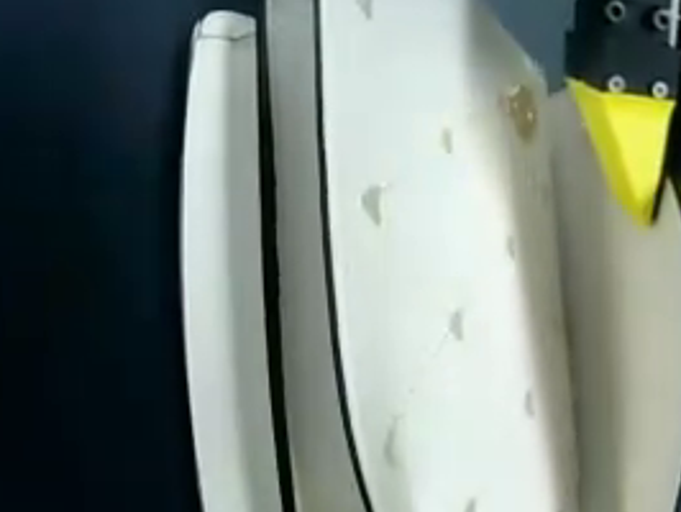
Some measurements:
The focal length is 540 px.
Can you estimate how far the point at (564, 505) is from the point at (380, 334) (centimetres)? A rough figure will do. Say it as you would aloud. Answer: eleven centimetres
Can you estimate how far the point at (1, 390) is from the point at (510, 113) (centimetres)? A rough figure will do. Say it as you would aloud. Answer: seventeen centimetres
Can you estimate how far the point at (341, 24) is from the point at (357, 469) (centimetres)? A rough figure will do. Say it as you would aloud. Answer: ten centimetres
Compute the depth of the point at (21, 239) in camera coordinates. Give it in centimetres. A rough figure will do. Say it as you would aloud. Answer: thirteen centimetres
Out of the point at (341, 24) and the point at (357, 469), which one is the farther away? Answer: the point at (341, 24)
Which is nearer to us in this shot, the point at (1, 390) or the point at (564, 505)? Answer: the point at (1, 390)
